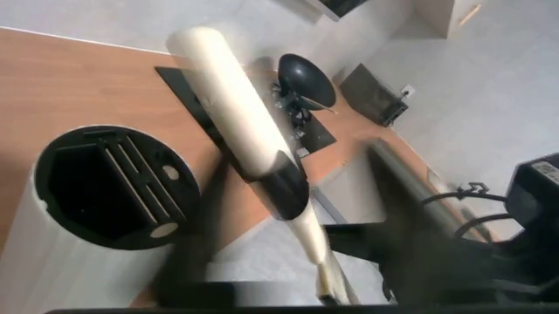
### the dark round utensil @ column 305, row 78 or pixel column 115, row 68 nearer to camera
Pixel column 115, row 68

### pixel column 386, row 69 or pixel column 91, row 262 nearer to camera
Pixel column 91, row 262

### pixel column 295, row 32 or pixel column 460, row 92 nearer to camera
Pixel column 295, row 32

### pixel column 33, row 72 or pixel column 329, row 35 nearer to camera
Pixel column 33, row 72

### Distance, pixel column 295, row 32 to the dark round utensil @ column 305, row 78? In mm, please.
~251 mm

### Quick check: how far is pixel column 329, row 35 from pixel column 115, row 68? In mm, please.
~997 mm

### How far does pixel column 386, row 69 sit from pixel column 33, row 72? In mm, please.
~1609 mm

